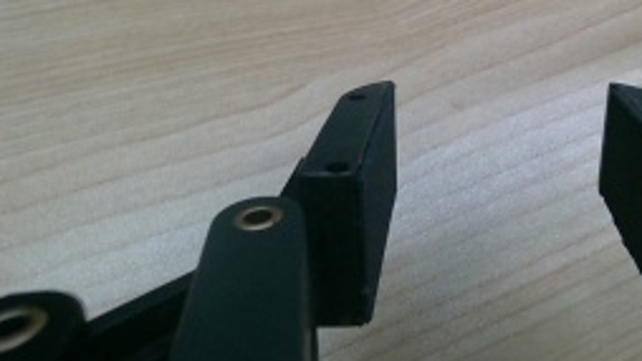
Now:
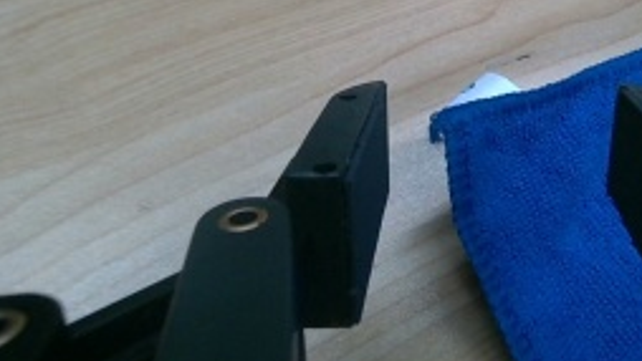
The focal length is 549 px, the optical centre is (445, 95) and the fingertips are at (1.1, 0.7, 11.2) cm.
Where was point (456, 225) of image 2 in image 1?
out of view
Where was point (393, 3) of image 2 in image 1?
out of view
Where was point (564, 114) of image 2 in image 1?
out of view
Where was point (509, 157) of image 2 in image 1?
out of view
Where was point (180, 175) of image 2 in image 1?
[482, 82]
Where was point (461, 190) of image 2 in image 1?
out of view
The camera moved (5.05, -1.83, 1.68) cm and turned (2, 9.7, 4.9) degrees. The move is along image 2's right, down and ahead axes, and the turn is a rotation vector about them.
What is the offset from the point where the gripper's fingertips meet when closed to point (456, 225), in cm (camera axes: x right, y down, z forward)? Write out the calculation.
Same point in image 1: out of view, so can't triangulate
Estimated depth ≈ 13.3 cm
Right of the camera = (x − centre x) × depth ÷ focal length = (456 − 445) × 13.3 ÷ 549 = 0.3 cm
Down from the camera = (y − centre y) × depth ÷ focal length = (225 − 95) × 13.3 ÷ 549 = 3.1 cm
From the fingertips = (right, down, depth) − fingertips = (0.3, 3.1, 13.3) − (1.1, 0.7, 11.2) = (-0.8, 2.4, 2.1) cm
Would the fingertips close on that exact spot? no
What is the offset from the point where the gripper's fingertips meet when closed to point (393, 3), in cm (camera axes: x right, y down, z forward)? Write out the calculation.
Same point in image 1: out of view, so can't triangulate
Estimated depth ≈ 18.5 cm
Right of the camera = (x − centre x) × depth ÷ focal length = (393 − 445) × 18.5 ÷ 549 = -1.8 cm
Down from the camera = (y − centre y) × depth ÷ focal length = (3 − 95) × 18.5 ÷ 549 = -3.1 cm
From the fingertips = (right, down, depth) − fingertips = (-1.8, -3.1, 18.5) − (1.1, 0.7, 11.2) = (-2.9, -3.8, 7.3) cm
Would the fingertips close on that exact spot? no
